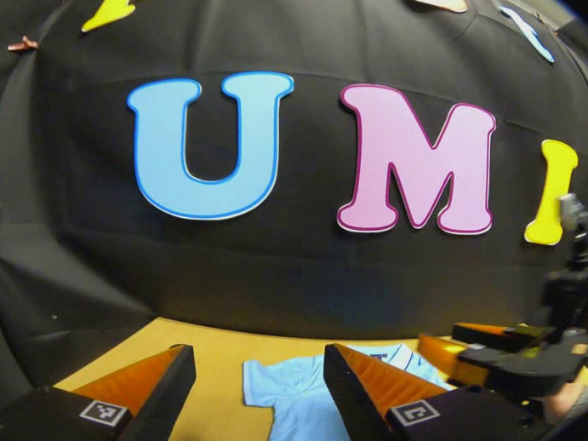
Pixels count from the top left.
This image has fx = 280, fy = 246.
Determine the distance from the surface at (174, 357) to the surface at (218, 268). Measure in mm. 398 millimeters
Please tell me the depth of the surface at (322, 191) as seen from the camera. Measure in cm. 47.4 centimeters
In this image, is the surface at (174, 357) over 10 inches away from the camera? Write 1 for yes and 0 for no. 0
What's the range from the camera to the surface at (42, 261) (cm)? 44.8 centimeters
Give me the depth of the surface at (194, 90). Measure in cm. 44.4 centimeters
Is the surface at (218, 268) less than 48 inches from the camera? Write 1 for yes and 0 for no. 1
